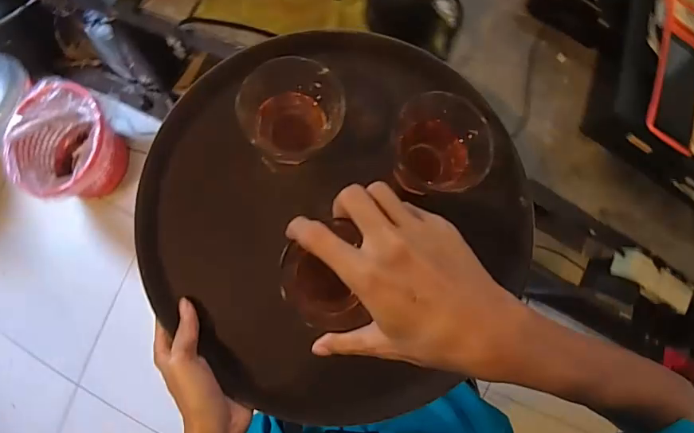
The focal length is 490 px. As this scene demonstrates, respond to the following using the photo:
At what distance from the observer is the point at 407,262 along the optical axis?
283mm

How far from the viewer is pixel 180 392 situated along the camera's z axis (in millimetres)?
349

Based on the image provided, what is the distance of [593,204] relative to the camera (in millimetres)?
622

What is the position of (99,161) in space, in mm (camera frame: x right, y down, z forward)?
(-671, -155, 1210)

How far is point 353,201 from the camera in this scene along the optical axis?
1.012 ft

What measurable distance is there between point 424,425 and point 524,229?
234mm

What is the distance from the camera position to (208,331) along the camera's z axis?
15.51 inches

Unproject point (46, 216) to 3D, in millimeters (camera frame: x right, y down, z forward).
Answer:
(-1058, -7, 1493)

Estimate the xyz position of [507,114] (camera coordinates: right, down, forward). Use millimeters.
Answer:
(215, -135, 617)

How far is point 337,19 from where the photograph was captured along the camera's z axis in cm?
60.5

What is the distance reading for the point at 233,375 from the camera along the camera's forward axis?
1.273 ft

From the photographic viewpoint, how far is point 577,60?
2.093 ft

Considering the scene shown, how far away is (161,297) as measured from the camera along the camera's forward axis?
1.255 ft
